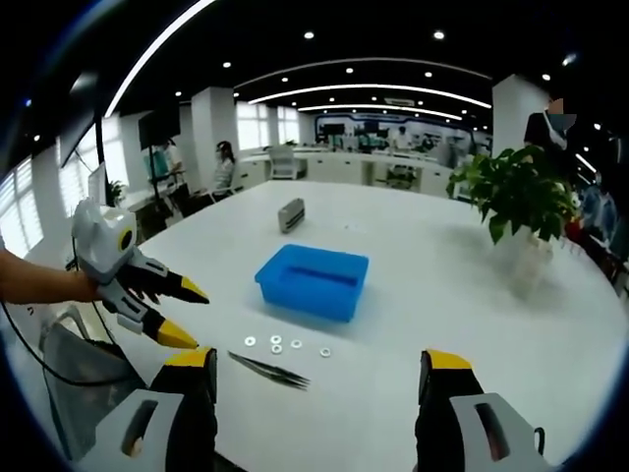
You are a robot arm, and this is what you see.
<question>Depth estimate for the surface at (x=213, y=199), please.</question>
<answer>2.068 metres</answer>
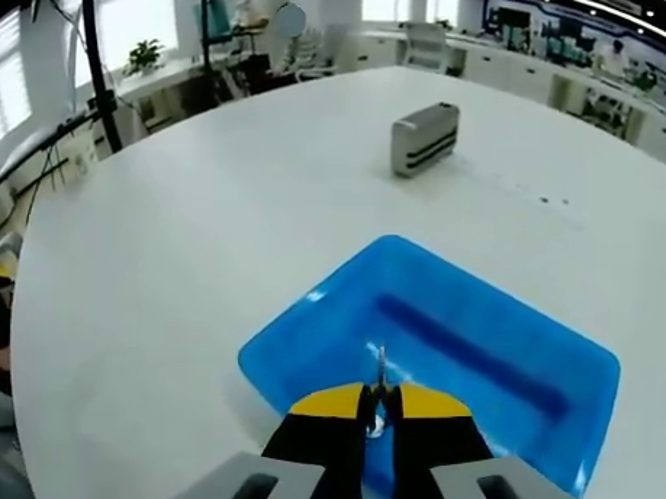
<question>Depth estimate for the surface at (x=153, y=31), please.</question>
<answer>2.694 metres</answer>
